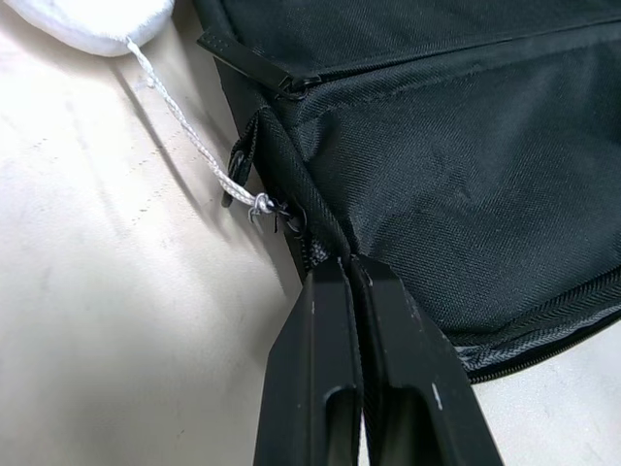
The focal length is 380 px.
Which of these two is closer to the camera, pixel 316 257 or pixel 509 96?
pixel 316 257

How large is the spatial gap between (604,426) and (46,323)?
189 mm

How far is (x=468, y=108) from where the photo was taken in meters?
0.128

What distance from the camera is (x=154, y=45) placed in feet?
0.440

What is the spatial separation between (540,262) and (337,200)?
0.067 m

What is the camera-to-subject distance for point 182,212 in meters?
0.119

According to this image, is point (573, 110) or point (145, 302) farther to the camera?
point (573, 110)

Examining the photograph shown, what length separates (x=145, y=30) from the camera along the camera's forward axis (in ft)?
0.419

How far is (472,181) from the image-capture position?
0.120 metres

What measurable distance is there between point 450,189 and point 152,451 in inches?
4.26

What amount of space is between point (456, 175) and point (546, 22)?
0.310 ft

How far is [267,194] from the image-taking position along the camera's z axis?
11.1cm

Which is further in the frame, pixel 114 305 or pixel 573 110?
pixel 573 110

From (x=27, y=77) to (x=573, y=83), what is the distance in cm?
19.8

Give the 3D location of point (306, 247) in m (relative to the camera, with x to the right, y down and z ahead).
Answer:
(-0.001, 0.004, 0.098)

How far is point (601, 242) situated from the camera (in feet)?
0.412

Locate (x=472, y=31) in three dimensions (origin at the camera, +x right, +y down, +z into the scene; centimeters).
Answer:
(5.9, -7.4, 14.0)

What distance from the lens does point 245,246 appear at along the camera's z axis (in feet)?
0.393

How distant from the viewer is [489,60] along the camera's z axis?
0.138m

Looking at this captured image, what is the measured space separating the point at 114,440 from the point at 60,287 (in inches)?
1.64

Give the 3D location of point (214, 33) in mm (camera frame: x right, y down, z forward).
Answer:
(-29, -60, 114)
